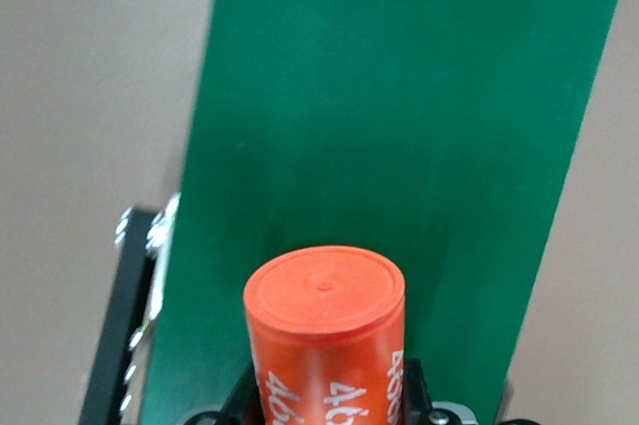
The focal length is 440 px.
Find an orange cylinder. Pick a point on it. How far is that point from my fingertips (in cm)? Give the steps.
Where the fingertips would meet: pixel (335, 382), depth ≈ 16.4 cm
Orange cylinder: pixel (322, 305), depth ≈ 11.4 cm
Forward = object depth - fingertip depth = 11.4 - 16.4 = -5.0 cm
Right of the fingertips ≈ 0.0 cm
Down from the fingertips ≈ -3.9 cm
Total distance = sqrt(forward^2 + right^2 + down^2) = sqrt((-5.0)^2 + 0.0^2 + (-3.9)^2) = 6.3 cm
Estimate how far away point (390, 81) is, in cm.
15.9
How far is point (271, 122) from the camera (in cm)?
15.6
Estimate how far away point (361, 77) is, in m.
0.16
